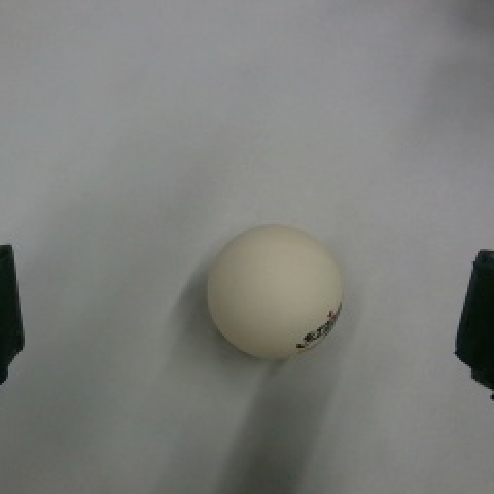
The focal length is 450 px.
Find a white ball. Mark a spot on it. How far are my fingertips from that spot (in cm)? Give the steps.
Where the fingertips would meet: at (235, 276), depth ≈ 11.4 cm
White ball: at (274, 287), depth ≈ 11.9 cm
Forward = object depth − fingertip depth = 11.9 − 11.4 = 0.5 cm
Right of the fingertips ≈ 1.1 cm
Down from the fingertips ≈ 0.3 cm
Total distance = √(forward² + right² + down²) = √(0.5² + 1.1² + 0.3²) = 1.2 cm
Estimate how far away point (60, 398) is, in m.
0.143
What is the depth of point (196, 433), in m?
0.139
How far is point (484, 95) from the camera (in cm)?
19.6
